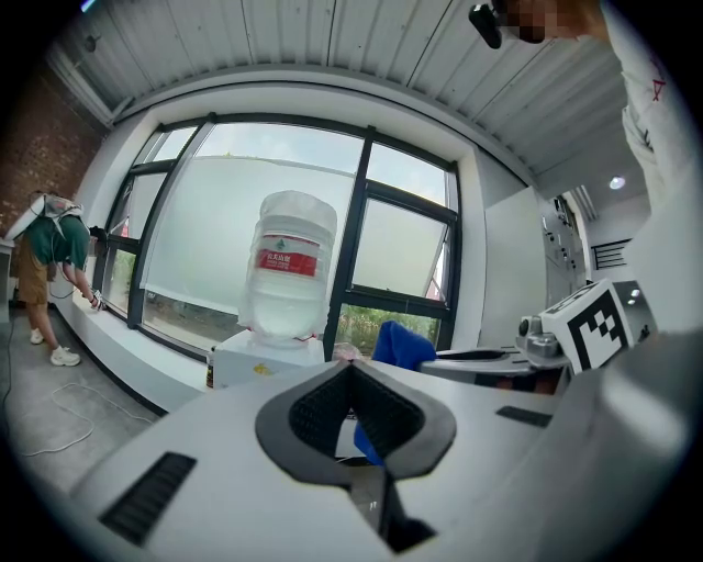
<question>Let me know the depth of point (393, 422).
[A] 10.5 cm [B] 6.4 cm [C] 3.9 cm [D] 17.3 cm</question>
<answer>B</answer>
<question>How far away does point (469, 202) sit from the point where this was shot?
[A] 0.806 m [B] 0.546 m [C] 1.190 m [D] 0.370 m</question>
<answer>C</answer>
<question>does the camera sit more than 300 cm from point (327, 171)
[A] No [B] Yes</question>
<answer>A</answer>
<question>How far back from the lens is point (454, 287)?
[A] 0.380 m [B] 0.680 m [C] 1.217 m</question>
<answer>C</answer>
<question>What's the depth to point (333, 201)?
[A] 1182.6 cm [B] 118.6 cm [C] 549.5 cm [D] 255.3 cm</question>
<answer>B</answer>
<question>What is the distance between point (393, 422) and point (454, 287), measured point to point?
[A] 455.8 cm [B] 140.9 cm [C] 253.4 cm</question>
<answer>B</answer>
